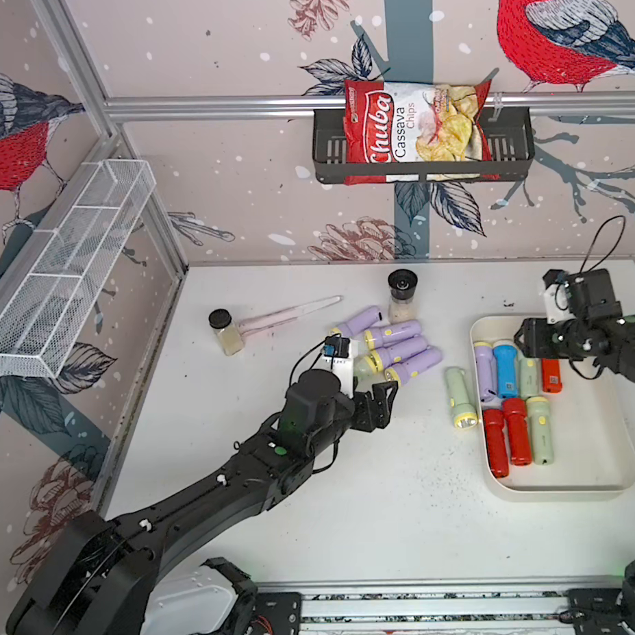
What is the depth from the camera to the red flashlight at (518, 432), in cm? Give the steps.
Edges: (515, 398), (521, 465)
True span ≈ 12.3 cm
Span in pixels = √((521 − 515)² + (465 − 398)²) = 67 px
Focal length ≈ 500 px
Depth = focal length × true span / span in pixels = 500 × 12.3 / 67 = 91.8 cm
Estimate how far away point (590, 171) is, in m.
1.095
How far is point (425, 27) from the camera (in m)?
0.882
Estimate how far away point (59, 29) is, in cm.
82.1
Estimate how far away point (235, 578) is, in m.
0.659
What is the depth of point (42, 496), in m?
0.801
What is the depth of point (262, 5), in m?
0.845
